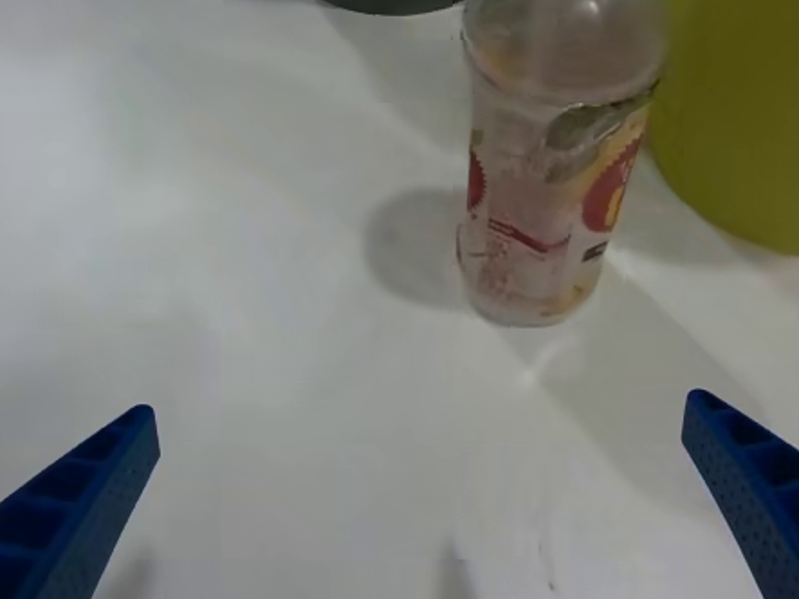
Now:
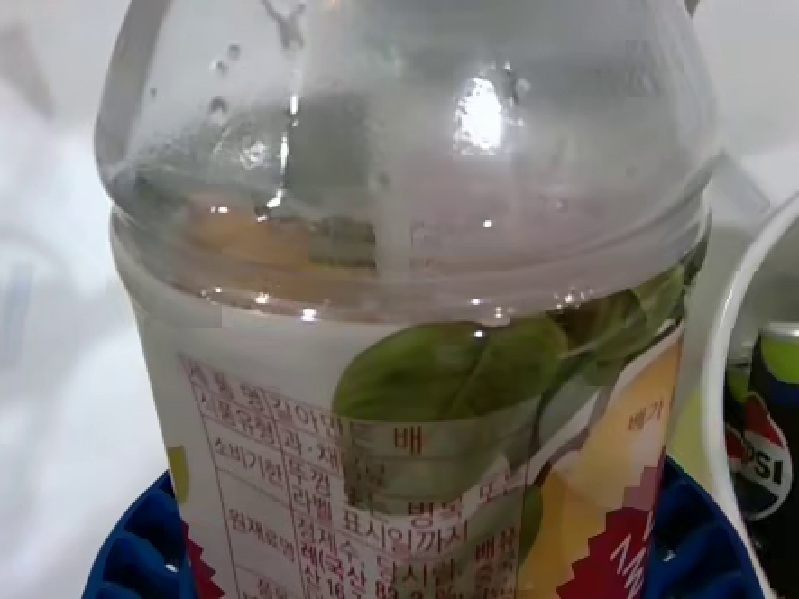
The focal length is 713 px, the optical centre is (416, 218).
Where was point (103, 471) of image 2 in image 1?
out of view
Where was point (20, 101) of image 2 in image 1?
out of view
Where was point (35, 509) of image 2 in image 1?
out of view
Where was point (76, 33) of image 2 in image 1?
out of view
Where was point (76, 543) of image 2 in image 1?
out of view
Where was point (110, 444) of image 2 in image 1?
out of view
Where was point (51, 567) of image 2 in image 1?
out of view
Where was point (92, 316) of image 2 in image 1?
out of view
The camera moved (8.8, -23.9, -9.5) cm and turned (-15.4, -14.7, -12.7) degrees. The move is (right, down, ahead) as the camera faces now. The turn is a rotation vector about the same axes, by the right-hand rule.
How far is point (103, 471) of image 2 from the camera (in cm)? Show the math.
Match in image 1: out of view, so can't triangulate
Depth by eye ≈ 45.5 cm
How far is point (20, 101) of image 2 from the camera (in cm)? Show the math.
Match in image 1: out of view, so can't triangulate
Depth by eye ≈ 58.3 cm
